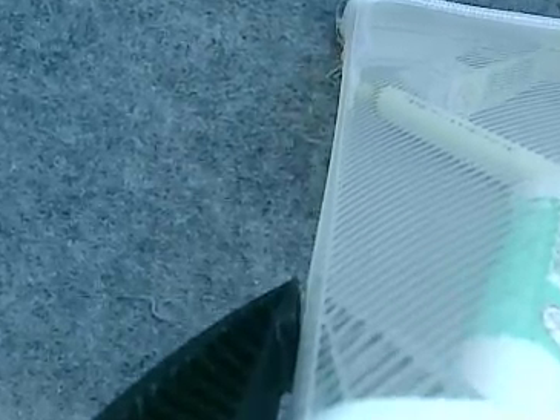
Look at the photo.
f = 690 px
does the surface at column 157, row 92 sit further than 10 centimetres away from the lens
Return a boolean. True
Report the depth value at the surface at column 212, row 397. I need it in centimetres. 10.6 centimetres
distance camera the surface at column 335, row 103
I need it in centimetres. 25.2 centimetres
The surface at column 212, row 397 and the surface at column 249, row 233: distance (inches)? 6.1 inches
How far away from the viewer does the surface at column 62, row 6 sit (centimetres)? 24.7 centimetres
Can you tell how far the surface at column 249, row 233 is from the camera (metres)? 0.260 metres
